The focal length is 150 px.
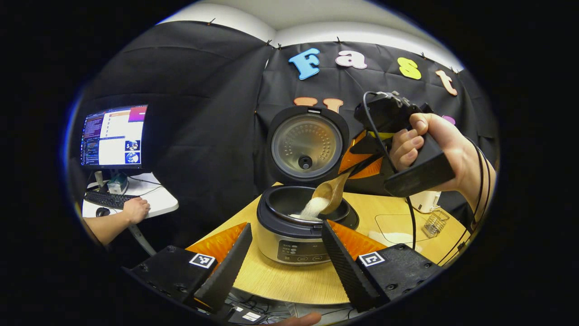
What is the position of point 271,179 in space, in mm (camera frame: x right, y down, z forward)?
(-120, 120, 996)

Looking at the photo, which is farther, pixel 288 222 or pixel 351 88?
pixel 351 88

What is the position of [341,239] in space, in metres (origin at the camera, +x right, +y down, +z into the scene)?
(0.046, 0.074, 0.103)

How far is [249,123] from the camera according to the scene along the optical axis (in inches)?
37.81

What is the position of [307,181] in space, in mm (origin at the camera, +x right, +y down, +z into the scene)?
(56, 57, 407)

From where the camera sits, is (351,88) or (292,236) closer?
(292,236)

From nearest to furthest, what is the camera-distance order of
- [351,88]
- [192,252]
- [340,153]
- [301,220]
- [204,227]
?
[192,252] < [301,220] < [340,153] < [351,88] < [204,227]

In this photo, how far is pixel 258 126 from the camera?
38.04 inches

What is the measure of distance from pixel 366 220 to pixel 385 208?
7.83 inches

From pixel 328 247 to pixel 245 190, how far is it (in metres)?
1.02

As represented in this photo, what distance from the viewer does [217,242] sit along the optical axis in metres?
0.09

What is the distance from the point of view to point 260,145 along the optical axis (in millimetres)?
980

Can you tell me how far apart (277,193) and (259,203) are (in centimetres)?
7.3

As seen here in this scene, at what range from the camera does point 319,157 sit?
39.9 centimetres

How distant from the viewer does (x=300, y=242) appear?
195 millimetres

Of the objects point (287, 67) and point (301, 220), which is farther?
point (287, 67)

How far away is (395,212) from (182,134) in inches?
48.06

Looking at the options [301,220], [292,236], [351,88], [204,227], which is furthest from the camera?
[204,227]

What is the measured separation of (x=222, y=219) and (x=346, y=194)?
3.011ft

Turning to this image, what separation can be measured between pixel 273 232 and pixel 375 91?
944 mm

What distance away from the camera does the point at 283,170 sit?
1.313 feet

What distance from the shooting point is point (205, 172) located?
814 mm

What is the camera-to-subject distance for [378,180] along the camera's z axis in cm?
73.2
